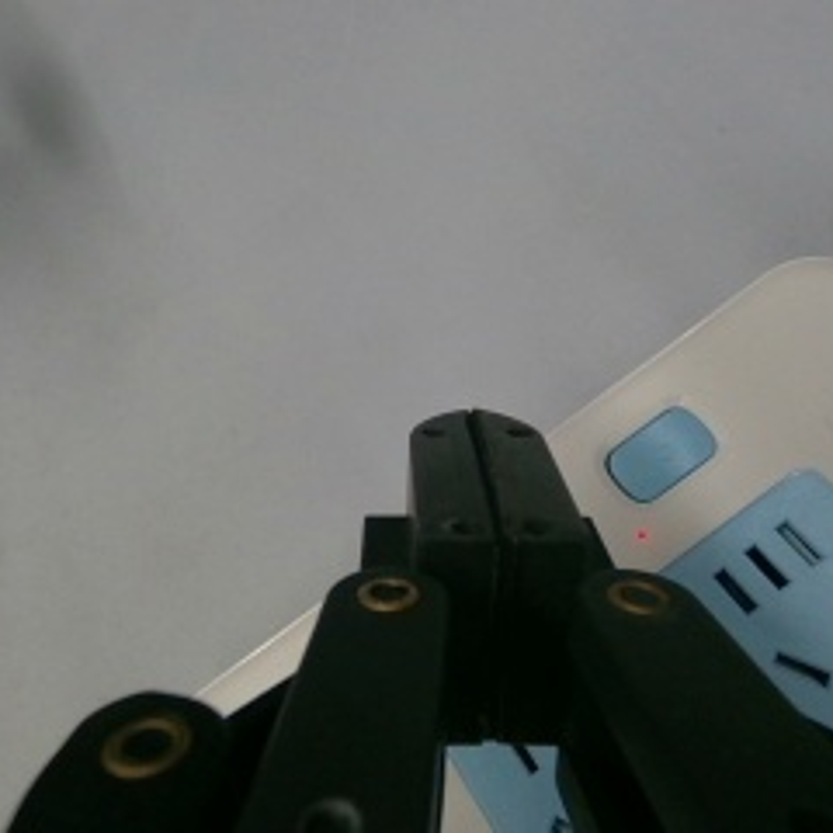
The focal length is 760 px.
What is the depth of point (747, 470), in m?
0.127
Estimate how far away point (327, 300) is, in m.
0.202
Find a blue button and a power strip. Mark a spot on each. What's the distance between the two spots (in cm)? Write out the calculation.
Blue button: at (664, 449), depth ≈ 13.2 cm
Power strip: at (813, 466), depth ≈ 12.4 cm
Offset in the image plane ≈ 2.2 cm
Depth offset = 13.2 − 12.4 = 0.8 cm
Total distance = √(offset in the image plane² + depth offset²) = √(2.2² + 0.8²) = 2.3 cm
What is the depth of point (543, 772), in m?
0.118
